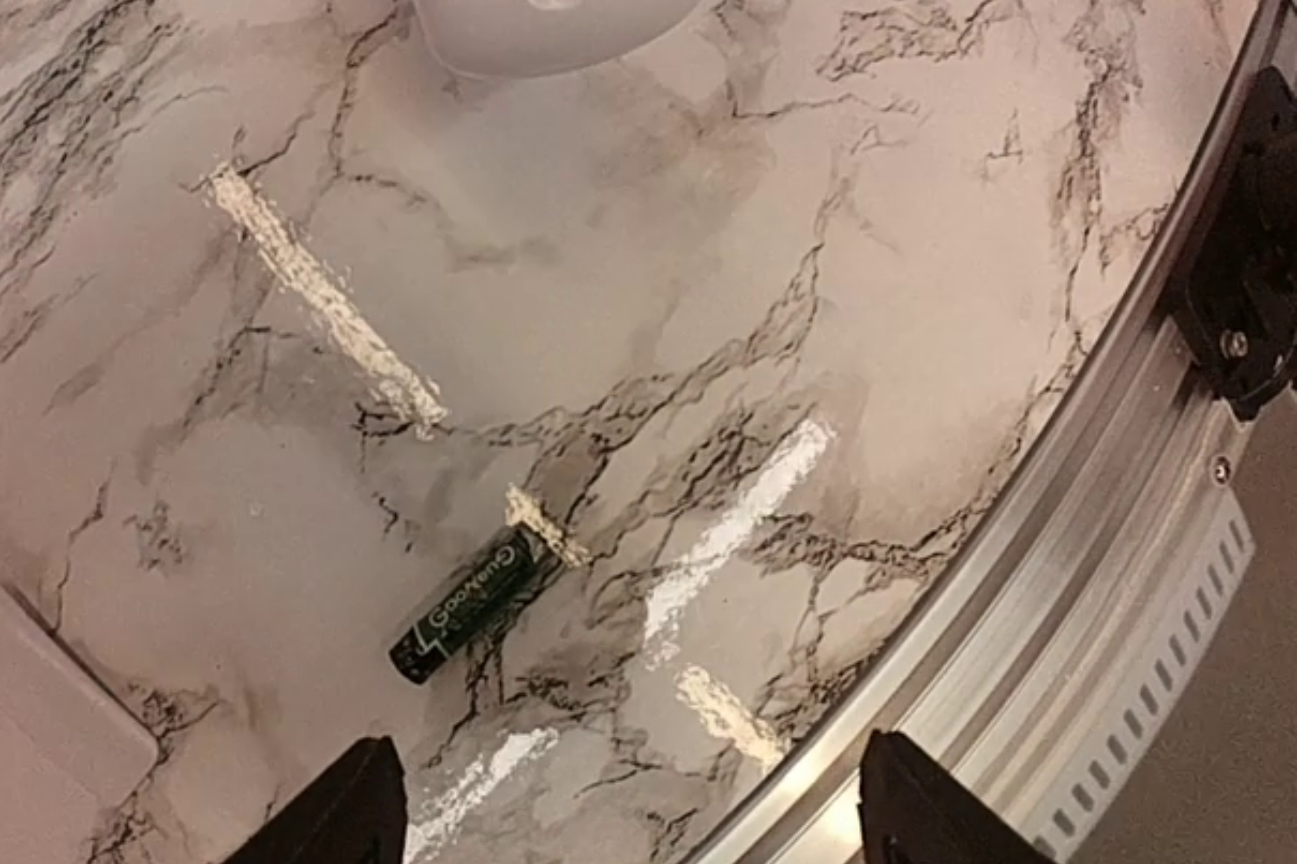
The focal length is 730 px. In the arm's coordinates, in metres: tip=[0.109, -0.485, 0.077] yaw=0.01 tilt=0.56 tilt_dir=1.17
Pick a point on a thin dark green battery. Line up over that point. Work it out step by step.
Thin dark green battery: pixel (489, 586)
Spot straight below the gripper: (563, 664)
Error right in the picture ≈ -0.016 m
Error up in the picture ≈ 0.020 m
Picture right, in the arm's axes = (cos(yaw), sin(yaw)) = (cos(0.01), sin(0.01)) = (1.000, 0.010)
Picture up, in the arm's axes = (-sin(yaw), cos(yaw)) = (-0.010, 1.000)
Move = error right · picture right + error up · picture up = -0.016 · (1.000, 0.010) + 0.020 · (-0.010, 1.000) = (-0.016, 0.020) m
Goal = tip + move = (0.109, -0.485) + (-0.016, 0.020) = (0.093, -0.465) m
Distance to move = √((-0.016)² + 0.020²) = 0.026 m
Lined up before the move (within 0.02 m)? 0.026 ≥ 0.02, so no
